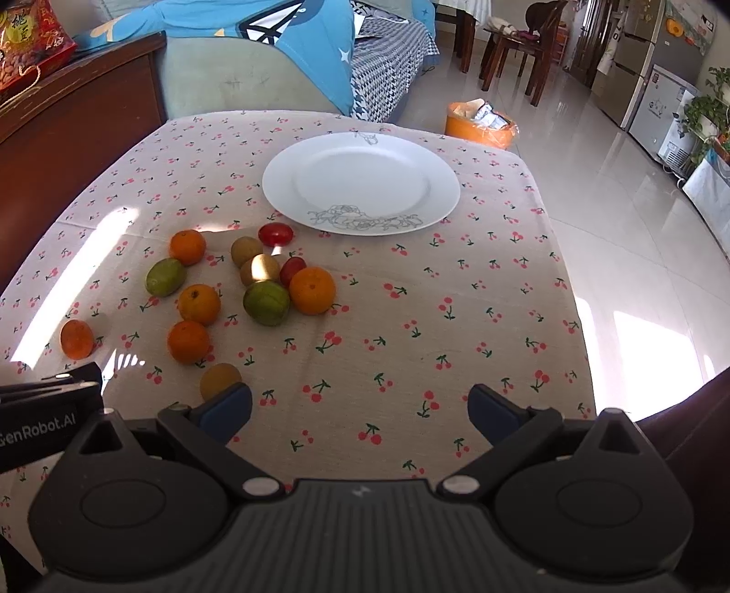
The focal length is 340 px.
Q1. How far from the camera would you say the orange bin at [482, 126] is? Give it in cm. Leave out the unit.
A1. 71.4

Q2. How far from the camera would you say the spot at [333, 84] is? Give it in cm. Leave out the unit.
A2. 40.9

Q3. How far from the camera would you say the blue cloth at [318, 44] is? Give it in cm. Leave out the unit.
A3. 35.8

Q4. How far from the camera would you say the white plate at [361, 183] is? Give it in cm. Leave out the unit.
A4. 34.5

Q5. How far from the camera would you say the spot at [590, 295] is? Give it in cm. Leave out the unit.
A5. 75.0

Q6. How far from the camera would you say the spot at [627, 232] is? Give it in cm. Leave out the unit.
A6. 97.9

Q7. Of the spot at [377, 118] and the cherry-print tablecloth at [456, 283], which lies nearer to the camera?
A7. cherry-print tablecloth at [456, 283]

